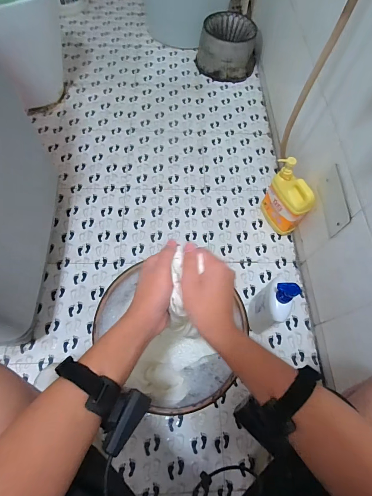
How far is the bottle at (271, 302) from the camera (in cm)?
77.0
